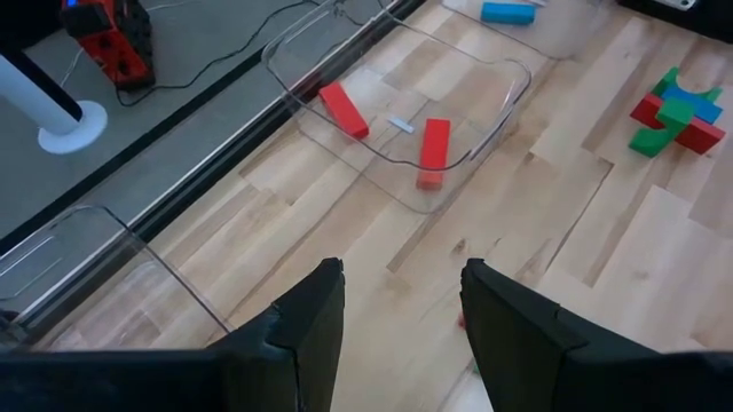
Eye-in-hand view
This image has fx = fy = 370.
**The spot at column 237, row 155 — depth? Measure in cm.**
Maybe 45.8 centimetres.

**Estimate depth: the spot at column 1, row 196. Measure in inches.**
Roughly 59.6 inches from the viewpoint.

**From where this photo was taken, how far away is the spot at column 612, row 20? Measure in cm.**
I'd estimate 53.9 centimetres.

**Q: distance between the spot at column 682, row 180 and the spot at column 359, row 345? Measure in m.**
I'd say 0.401 metres.

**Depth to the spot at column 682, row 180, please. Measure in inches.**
I'd estimate 16.3 inches.

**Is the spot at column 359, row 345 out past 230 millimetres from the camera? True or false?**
True.

